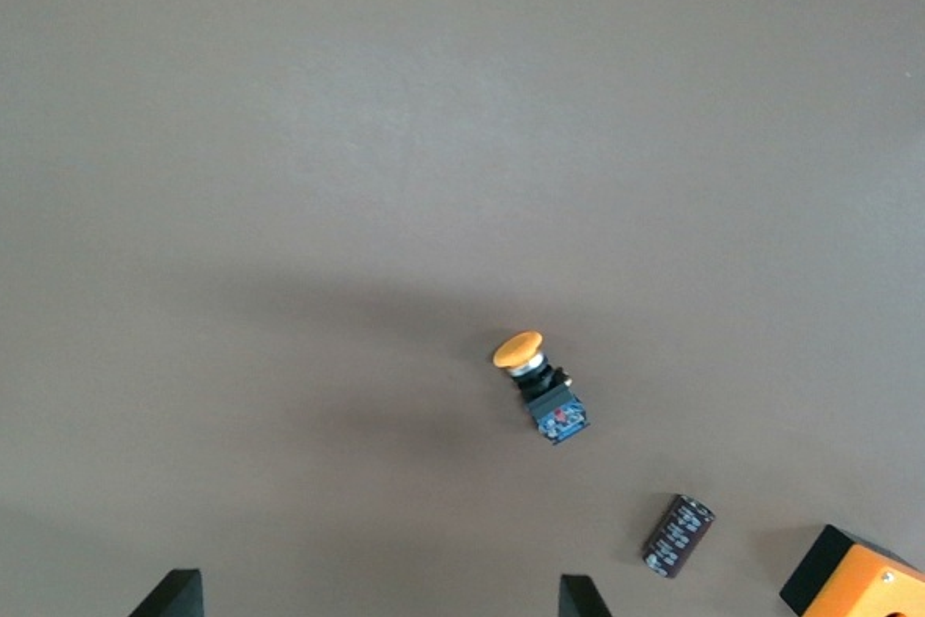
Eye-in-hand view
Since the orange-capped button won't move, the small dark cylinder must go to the left in the image to meet it.
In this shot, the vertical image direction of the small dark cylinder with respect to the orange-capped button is down.
